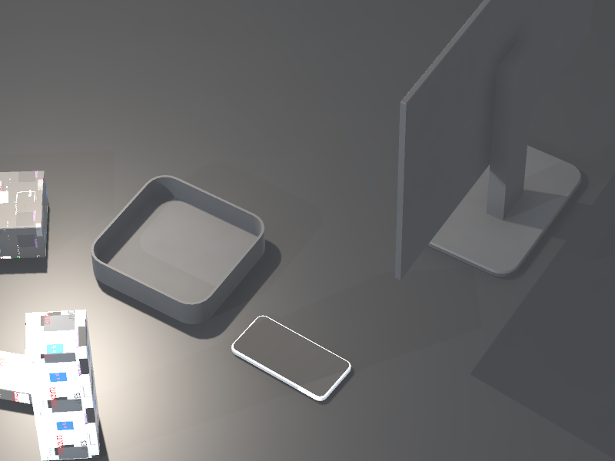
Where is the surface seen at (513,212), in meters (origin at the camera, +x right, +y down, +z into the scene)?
(0.270, -0.024, 3.160)

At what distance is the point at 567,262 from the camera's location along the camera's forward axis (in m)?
3.116

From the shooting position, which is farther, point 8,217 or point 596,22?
point 596,22

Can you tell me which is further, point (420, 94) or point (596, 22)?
point (596, 22)

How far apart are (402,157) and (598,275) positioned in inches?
16.76

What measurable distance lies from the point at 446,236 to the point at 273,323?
26.6cm

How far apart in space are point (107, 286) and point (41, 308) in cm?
8.9

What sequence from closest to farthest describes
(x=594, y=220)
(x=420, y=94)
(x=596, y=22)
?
(x=420, y=94) < (x=594, y=220) < (x=596, y=22)

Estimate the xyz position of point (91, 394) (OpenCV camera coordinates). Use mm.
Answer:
(-253, 193, 2826)

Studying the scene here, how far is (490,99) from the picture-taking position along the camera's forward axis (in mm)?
2990

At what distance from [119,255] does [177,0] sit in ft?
1.592

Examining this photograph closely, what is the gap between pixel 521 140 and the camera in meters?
3.079

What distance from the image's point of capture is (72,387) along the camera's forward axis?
9.219ft

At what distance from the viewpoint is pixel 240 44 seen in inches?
133.19

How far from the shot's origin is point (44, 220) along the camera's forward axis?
3.124m

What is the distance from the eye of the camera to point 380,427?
115.92 inches

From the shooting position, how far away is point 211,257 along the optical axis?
312.2 cm

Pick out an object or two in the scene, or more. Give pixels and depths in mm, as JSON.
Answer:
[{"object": "box", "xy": [62, 384], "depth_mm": 2804}, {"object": "tray", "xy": [178, 249], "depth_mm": 3132}]
